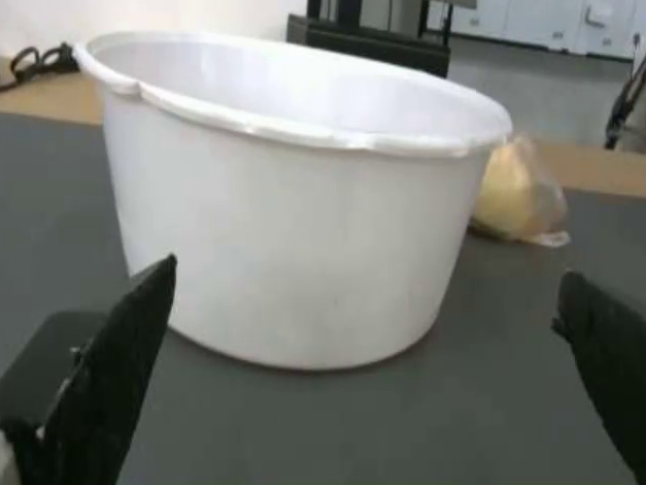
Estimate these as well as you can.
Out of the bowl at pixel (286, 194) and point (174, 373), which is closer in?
the bowl at pixel (286, 194)

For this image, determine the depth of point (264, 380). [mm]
roughly 222 millimeters

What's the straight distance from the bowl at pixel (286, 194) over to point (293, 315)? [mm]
roughly 44 millimeters

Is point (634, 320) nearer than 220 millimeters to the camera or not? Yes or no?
yes

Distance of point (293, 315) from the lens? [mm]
roughly 211 millimeters

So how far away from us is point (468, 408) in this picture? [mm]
roughly 228 millimeters

